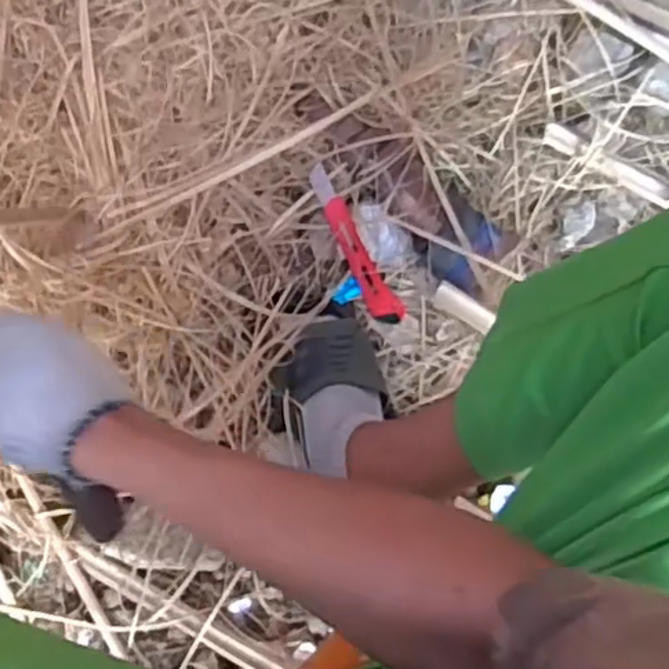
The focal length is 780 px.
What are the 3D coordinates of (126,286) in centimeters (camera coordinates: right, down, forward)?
(-20.5, -4.7, 74.2)

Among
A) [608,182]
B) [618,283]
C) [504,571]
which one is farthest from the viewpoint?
[608,182]

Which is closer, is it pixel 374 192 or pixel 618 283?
pixel 618 283

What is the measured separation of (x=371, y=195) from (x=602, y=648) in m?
0.560

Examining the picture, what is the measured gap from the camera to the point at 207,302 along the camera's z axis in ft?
2.479

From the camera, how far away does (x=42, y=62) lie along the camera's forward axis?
0.754 m

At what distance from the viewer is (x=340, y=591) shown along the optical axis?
402 mm

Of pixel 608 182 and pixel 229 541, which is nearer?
pixel 229 541

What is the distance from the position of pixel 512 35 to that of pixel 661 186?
0.218m

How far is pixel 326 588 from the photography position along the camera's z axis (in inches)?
15.98

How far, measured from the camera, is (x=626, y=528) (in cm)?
43.7

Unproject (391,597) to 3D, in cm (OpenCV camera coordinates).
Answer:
(2.6, 12.8, 38.8)

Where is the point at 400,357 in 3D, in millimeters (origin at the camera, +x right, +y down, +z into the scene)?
(65, 23, 801)

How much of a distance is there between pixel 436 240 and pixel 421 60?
7.79 inches

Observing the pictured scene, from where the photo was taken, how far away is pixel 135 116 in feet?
2.447

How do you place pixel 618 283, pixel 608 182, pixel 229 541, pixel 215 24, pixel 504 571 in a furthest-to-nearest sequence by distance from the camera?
pixel 608 182
pixel 215 24
pixel 618 283
pixel 229 541
pixel 504 571

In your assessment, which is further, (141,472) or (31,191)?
(31,191)

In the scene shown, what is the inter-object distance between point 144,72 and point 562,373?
0.482 meters

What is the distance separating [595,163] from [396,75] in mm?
217

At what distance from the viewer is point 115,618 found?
747 mm

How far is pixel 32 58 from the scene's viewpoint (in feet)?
2.471

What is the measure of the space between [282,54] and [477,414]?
0.384 meters

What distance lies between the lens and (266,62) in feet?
2.407
